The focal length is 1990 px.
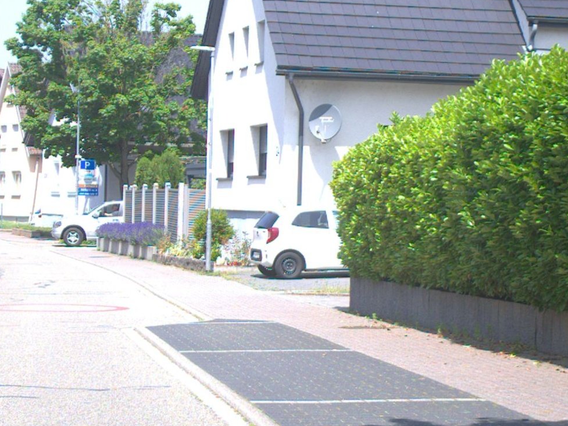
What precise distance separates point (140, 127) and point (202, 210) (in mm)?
24221

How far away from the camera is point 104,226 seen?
7280 cm

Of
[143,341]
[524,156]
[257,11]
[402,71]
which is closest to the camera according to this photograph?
[524,156]

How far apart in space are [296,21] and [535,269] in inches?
961

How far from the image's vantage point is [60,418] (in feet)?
48.2

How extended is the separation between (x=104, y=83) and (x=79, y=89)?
2.28 meters

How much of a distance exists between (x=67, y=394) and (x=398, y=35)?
28621 millimetres

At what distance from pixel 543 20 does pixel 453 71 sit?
116 inches

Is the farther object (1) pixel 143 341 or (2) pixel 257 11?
(2) pixel 257 11

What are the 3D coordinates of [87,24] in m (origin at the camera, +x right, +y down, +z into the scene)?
(-7.77, -7.42, 78.58)

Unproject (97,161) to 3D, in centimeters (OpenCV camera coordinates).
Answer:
(-732, -200, 7791)

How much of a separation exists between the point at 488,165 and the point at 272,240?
20.6 m

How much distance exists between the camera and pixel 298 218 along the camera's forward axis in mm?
40911

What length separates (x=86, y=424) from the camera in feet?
47.1

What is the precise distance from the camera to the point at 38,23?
79.6 metres

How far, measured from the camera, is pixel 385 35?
1750 inches

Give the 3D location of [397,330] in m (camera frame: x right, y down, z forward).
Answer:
(1.42, 1.46, 25.01)

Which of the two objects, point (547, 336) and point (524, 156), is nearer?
point (524, 156)

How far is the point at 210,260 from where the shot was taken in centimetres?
4596

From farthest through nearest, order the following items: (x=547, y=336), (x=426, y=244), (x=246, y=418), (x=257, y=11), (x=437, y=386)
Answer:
1. (x=257, y=11)
2. (x=426, y=244)
3. (x=547, y=336)
4. (x=437, y=386)
5. (x=246, y=418)

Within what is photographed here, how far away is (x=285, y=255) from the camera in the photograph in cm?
4085

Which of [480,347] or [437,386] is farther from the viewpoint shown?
[480,347]

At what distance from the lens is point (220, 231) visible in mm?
47927
